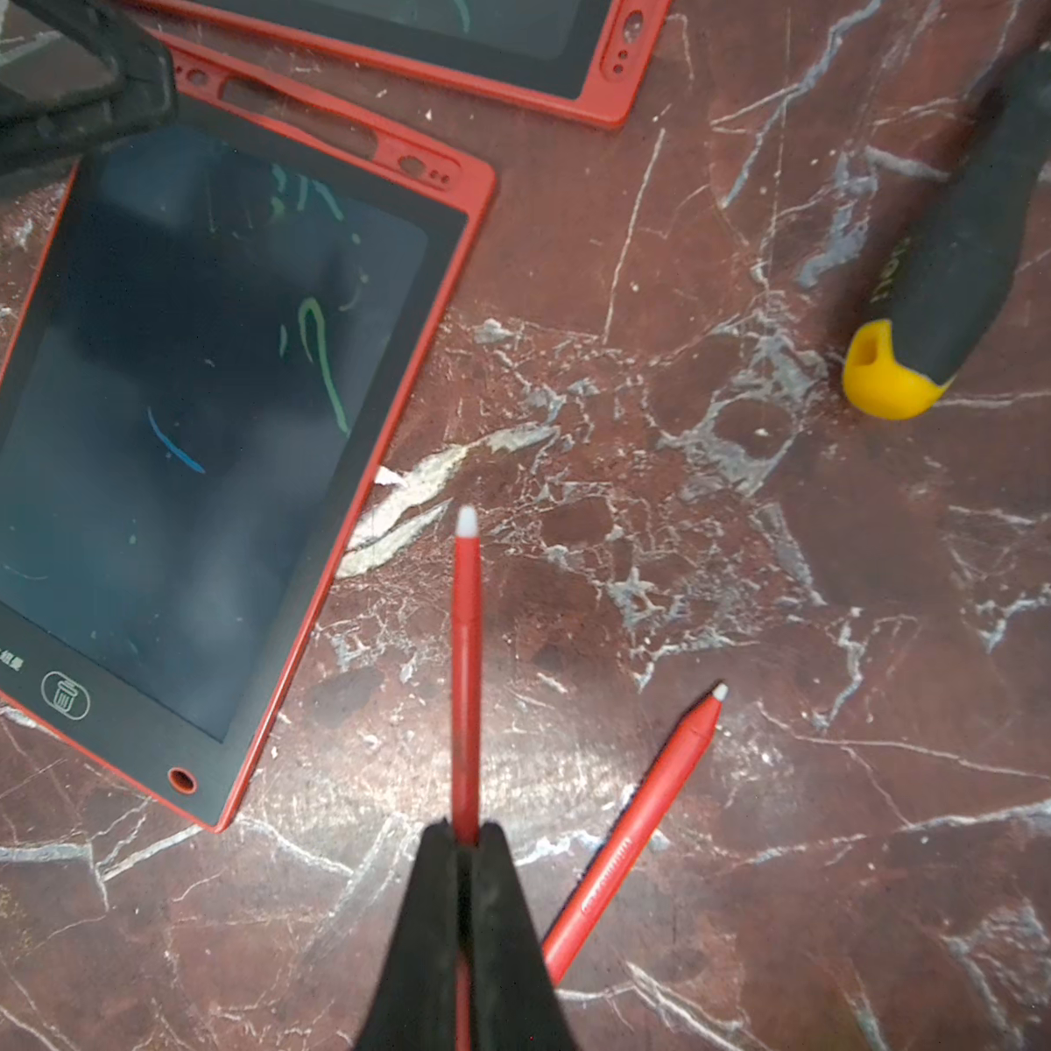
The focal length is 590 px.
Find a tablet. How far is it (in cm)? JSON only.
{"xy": [255, 260], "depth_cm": 19.7}
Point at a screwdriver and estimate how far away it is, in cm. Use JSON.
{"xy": [943, 282], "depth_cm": 14.0}
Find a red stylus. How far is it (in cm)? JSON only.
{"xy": [687, 746], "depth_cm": 17.2}
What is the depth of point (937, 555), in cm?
16.3
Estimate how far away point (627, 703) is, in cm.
17.9
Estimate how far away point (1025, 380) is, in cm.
15.9
